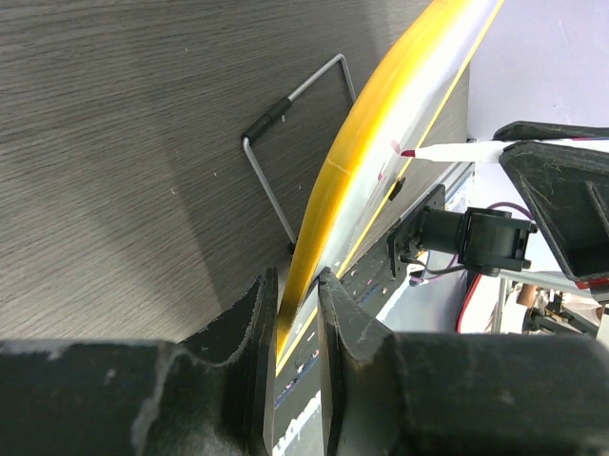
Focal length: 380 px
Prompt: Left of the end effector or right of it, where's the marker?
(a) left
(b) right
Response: b

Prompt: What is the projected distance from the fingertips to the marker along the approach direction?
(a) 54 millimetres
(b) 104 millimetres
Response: a

